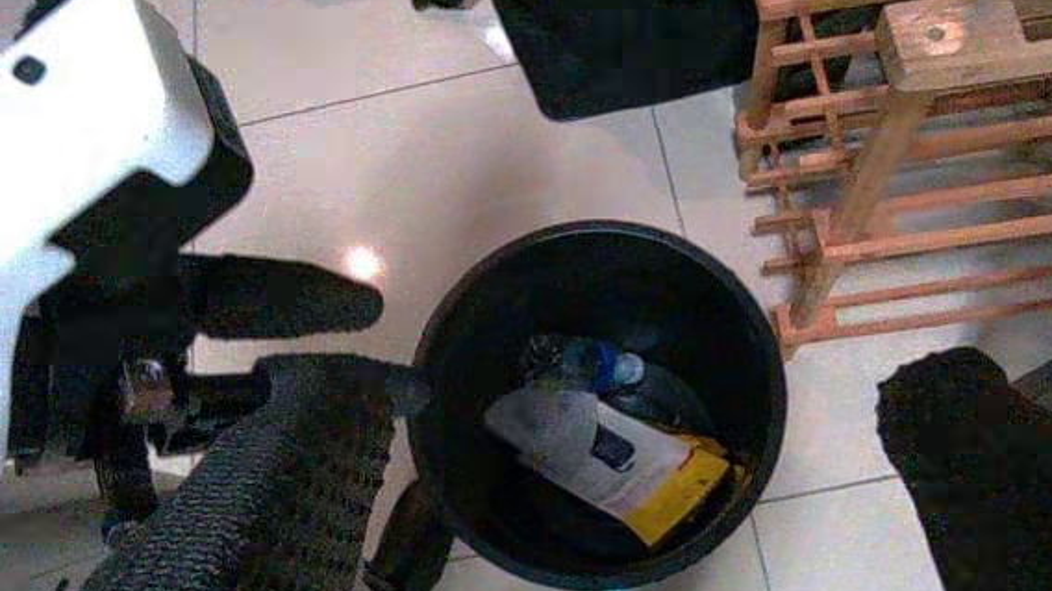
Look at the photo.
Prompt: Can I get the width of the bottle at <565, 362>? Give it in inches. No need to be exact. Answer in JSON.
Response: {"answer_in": 2}

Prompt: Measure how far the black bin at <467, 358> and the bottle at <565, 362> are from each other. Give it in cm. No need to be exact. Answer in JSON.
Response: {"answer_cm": 11}

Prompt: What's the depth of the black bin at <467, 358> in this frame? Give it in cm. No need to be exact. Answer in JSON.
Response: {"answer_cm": 56}

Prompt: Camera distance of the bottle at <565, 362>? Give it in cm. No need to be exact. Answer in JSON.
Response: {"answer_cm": 64}

